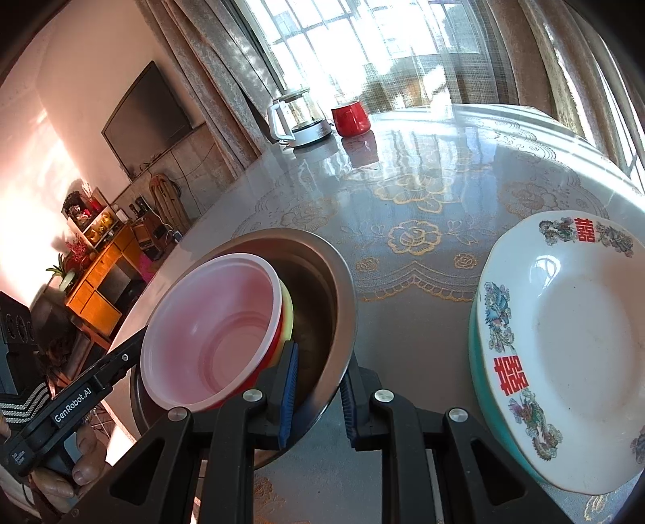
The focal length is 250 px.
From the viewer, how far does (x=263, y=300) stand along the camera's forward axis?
163 mm

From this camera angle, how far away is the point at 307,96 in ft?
1.853

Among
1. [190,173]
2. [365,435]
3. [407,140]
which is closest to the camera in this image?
[365,435]

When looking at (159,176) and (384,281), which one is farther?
(159,176)

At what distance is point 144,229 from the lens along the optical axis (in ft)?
6.163

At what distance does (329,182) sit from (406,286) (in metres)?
0.266

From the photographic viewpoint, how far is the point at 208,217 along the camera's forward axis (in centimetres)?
52.6

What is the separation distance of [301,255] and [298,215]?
0.212 m

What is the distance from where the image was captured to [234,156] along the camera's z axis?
3.889 ft

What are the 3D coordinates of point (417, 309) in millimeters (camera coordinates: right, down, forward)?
(78, 22, 183)

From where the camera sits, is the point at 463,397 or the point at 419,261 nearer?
the point at 463,397

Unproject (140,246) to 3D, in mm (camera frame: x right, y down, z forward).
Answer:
(-1823, -358, 2074)

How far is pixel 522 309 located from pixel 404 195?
0.223 m

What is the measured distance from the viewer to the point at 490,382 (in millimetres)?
86

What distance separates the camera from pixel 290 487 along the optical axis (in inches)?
4.83

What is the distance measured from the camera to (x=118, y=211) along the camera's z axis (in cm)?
201.8

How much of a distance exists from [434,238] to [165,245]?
2.167 meters
